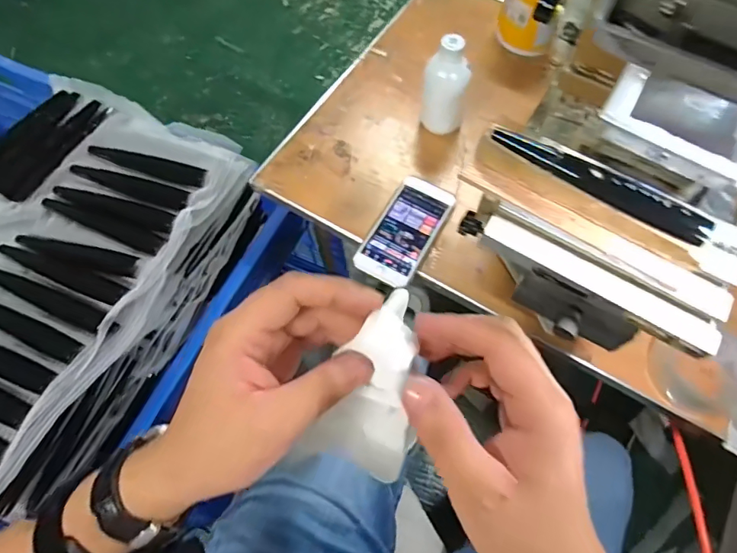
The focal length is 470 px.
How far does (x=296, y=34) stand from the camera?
177.3cm

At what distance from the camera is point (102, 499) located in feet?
0.928

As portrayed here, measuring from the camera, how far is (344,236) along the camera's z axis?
0.624 m

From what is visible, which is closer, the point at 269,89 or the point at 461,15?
the point at 461,15

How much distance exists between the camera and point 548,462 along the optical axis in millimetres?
227

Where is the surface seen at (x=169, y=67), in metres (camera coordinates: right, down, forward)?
(-0.706, -0.754, 1.718)

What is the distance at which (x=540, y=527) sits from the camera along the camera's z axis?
230mm

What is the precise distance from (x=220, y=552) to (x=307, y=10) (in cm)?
184.0

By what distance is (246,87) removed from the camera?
160.9 cm

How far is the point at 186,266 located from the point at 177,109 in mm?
1284

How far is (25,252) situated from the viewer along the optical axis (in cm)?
60.9

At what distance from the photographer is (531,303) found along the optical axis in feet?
1.428

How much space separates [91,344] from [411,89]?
1.826ft

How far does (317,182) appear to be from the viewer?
0.657 metres

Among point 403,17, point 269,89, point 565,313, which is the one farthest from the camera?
point 269,89

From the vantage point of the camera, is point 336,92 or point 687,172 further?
point 336,92

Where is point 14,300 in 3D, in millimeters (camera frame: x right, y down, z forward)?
(-399, 24, 571)

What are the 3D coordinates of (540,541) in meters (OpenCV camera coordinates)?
(0.084, 0.128, 0.230)

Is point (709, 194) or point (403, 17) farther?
point (403, 17)

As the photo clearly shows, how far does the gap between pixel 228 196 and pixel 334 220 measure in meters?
0.160

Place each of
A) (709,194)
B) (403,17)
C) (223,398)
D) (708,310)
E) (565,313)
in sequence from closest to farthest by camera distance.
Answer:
(223,398) → (708,310) → (565,313) → (709,194) → (403,17)

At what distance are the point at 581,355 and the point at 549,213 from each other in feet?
0.853

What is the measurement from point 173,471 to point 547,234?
30.8 centimetres
